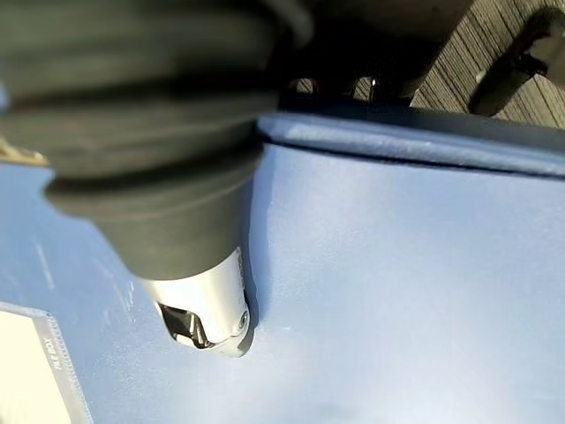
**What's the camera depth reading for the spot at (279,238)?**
92 millimetres

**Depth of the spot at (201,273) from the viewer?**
84 millimetres

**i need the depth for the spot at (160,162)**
65 millimetres

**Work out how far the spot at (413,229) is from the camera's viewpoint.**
84 millimetres

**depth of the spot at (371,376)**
118 millimetres

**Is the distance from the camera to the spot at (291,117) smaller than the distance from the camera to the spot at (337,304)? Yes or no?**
Yes

